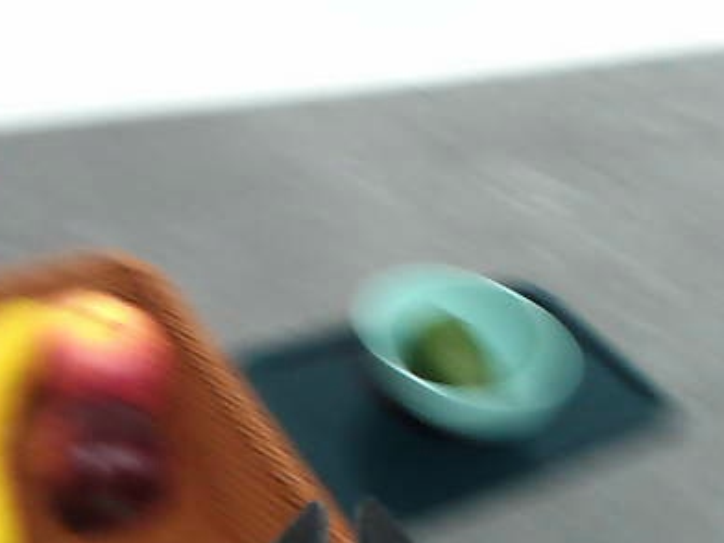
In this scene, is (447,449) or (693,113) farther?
(693,113)

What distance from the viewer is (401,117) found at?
0.893 metres

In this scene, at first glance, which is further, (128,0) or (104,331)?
(128,0)

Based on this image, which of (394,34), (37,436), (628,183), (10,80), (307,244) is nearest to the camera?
(37,436)

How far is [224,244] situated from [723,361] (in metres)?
0.388

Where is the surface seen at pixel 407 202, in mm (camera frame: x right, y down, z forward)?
(40, -62, 758)

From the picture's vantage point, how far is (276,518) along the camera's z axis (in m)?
0.400

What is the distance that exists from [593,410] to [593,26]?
26.70 inches

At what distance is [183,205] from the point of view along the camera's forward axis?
71.0 cm

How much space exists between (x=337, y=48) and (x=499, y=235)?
1.069 ft

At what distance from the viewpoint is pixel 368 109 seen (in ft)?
2.952

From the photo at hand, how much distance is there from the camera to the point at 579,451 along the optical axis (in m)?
0.522

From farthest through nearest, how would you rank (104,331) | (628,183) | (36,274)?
(628,183), (36,274), (104,331)

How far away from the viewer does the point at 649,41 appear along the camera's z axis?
1141 millimetres

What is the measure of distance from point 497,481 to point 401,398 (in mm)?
75

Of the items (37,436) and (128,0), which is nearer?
(37,436)

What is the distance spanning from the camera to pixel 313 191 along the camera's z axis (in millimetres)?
754

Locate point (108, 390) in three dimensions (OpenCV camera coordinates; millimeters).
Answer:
(-136, 64, 443)

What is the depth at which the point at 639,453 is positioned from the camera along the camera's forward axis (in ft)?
1.739

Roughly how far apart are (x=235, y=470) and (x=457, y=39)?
702mm

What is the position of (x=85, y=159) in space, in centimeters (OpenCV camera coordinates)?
(-24.5, -9.9, 74.8)

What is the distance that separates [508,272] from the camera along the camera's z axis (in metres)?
0.684

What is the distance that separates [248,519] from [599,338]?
0.316m
